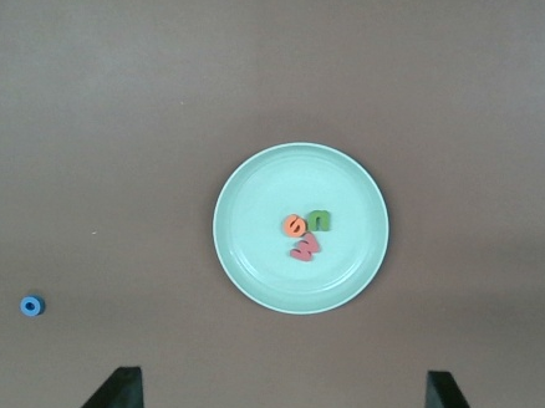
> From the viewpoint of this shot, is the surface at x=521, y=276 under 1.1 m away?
Yes.
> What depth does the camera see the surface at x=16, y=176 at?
Around 0.604 m.
